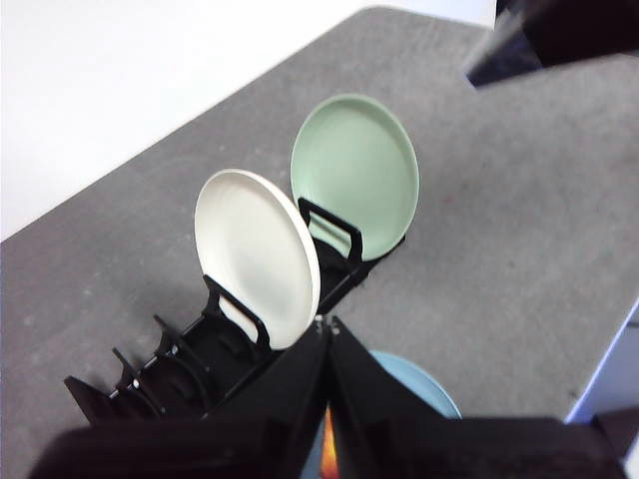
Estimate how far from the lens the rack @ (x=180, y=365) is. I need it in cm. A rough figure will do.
50cm
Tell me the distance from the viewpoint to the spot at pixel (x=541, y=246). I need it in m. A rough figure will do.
0.57m
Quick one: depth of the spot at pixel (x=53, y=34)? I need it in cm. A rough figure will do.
65cm
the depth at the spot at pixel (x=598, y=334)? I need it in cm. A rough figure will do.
48cm
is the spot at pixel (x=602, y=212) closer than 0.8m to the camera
yes
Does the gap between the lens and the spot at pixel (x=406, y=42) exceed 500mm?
yes
